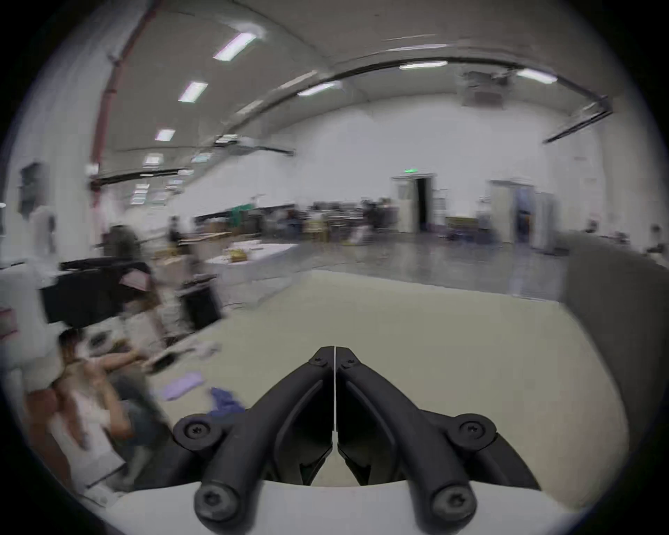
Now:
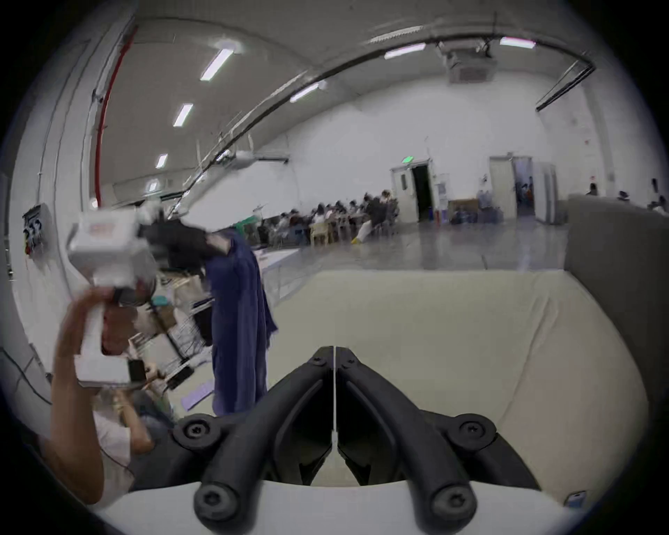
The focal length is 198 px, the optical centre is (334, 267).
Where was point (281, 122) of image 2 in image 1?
[291, 115]
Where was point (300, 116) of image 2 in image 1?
[308, 111]
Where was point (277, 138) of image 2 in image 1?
[285, 129]
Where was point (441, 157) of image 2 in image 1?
[444, 174]
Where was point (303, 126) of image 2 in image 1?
[313, 122]
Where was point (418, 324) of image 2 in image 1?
[412, 337]
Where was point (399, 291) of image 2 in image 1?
[394, 301]
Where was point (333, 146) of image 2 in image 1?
[339, 145]
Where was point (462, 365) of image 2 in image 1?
[455, 383]
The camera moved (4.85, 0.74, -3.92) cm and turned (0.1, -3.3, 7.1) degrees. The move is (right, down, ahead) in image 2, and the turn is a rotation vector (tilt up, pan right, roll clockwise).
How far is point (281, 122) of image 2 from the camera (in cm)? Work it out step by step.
Match in image 1: (291, 115)
Lens distortion: too large to triangulate
Depth by eye ≈ 701.2 cm
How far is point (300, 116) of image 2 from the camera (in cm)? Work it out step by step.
Match in image 1: (308, 111)
Lens distortion: too large to triangulate
Depth by eye ≈ 686.3 cm
